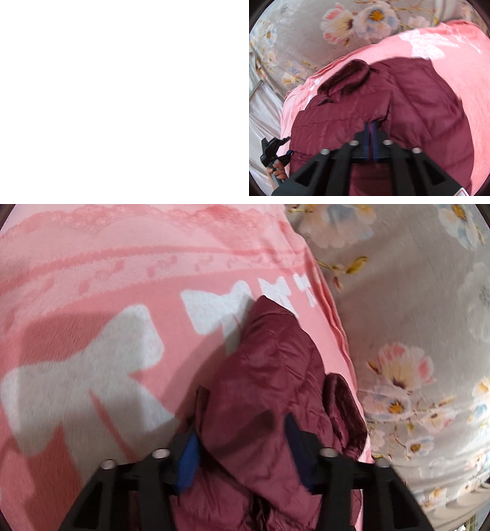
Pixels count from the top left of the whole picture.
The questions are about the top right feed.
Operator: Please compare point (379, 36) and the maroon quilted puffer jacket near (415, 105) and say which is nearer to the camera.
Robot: the maroon quilted puffer jacket near (415, 105)
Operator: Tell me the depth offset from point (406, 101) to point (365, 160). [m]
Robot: about -0.071 m
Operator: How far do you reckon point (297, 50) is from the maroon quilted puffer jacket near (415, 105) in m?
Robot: about 0.605 m
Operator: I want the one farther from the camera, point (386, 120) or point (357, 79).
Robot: point (357, 79)
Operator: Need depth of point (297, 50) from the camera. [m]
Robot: about 0.354 m
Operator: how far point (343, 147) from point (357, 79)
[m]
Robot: about 0.179 m
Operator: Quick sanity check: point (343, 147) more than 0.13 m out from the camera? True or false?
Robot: false
